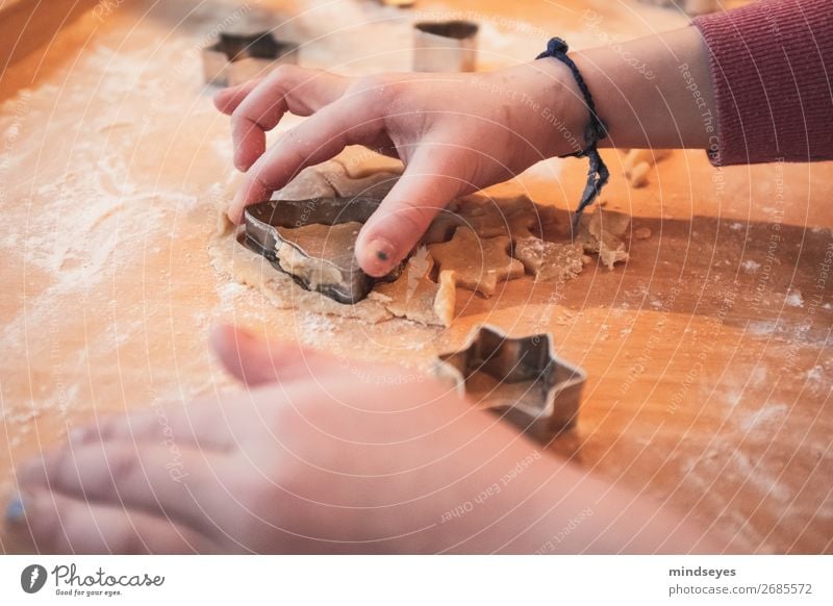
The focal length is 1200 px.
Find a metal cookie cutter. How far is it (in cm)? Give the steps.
Location: (317, 269)
Endpoints: (246, 208), (392, 279)
Apparent span = √((392 - 246)² + (279 - 208)²) = 162 px
Physical span ≈ 7.0 cm
Distance from the camera = focal length · physical span / apparent span = 1200 · 7.0 / 162 = 51.9 cm
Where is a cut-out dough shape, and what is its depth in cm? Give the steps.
Location: (477, 260)
Endpoints: (428, 247), (523, 274)
Apparent span = √((523 - 428)² + (274 - 247)²) = 99 px
Physical span ≈ 4.2 cm
Distance from the camera = focal length · physical span / apparent span = 1200 · 4.2 / 99 = 50.9 cm
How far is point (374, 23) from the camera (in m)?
0.680
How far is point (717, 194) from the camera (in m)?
0.577
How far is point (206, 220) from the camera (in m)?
0.542
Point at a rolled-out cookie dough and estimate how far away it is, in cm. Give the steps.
Location: (437, 266)
Endpoints: (209, 250), (622, 244)
Apparent span = √((622 - 209)² + (250 - 244)²) = 413 px
Physical span ≈ 17.9 cm
Distance from the camera = focal length · physical span / apparent span = 1200 · 17.9 / 413 = 52.0 cm
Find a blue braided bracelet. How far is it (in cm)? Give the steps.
Location: (589, 131)
Endpoints: (562, 40), (594, 200)
Apparent span = √((594 - 562)² + (200 - 40)²) = 163 px
Physical span ≈ 7.5 cm
Distance from the camera = focal length · physical span / apparent span = 1200 · 7.5 / 163 = 55.2 cm
